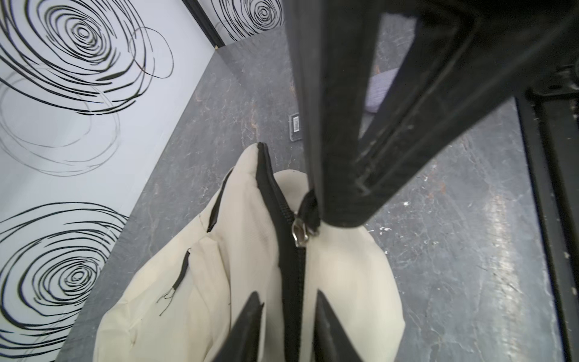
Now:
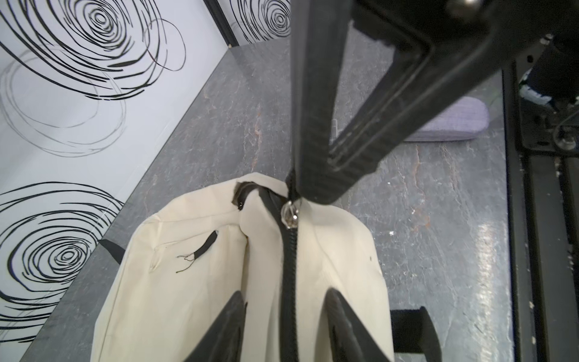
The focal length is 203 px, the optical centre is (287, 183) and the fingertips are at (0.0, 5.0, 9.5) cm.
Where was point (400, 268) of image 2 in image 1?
[420, 238]
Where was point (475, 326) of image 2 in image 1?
[508, 285]
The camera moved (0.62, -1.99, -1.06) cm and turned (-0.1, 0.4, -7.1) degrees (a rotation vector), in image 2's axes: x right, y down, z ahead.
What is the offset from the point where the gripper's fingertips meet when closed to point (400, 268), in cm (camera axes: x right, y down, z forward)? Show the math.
Match in image 1: (420, 238)
Lens distortion: small, but non-square pixels can throw off triangulation
Depth ≈ 24.8 cm
Right of the camera ≈ 13.9 cm
Down from the camera ≈ 9.8 cm
From the fingertips = (right, down, depth) − fingertips = (13.9, 9.8, 24.8) − (0.0, 5.0, 9.5) = (13.9, 4.8, 15.3) cm
Is that point where the fingertips would close? no
